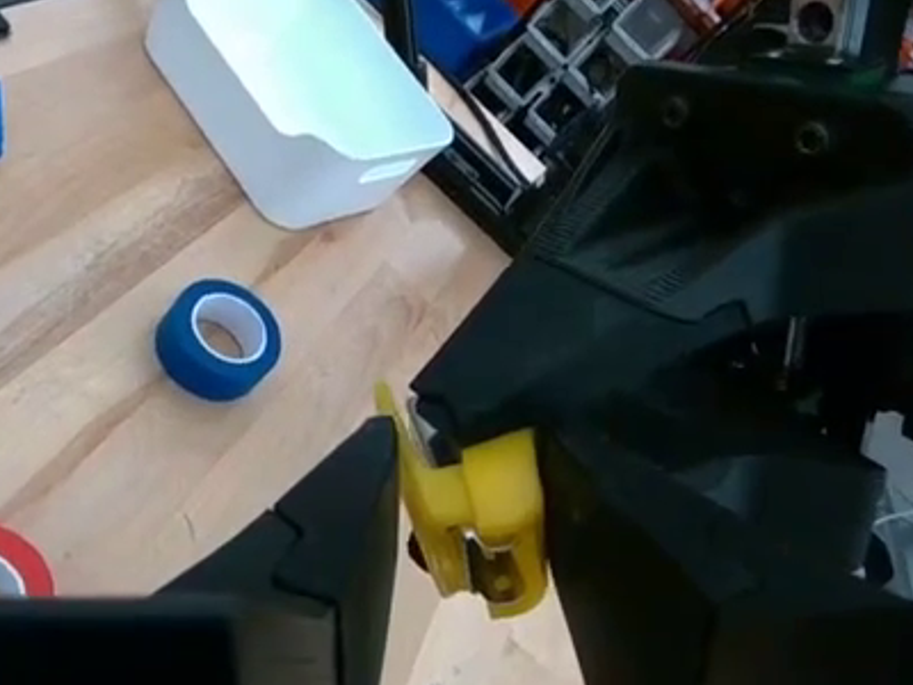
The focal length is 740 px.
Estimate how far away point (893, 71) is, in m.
0.11
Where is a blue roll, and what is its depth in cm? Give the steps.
Location: (211, 373)
Opposite edges: (175, 299), (259, 383)
Size in pixels = sqrt((259 - 175)**2 + (383 - 299)**2) = 119 px
Actual size ~ 6.0 cm
Depth = focal length * actual size / size in pixels = 740 * 6.0 / 119 = 37.3 cm
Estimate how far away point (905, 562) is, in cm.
269.0
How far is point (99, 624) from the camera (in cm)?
3.5
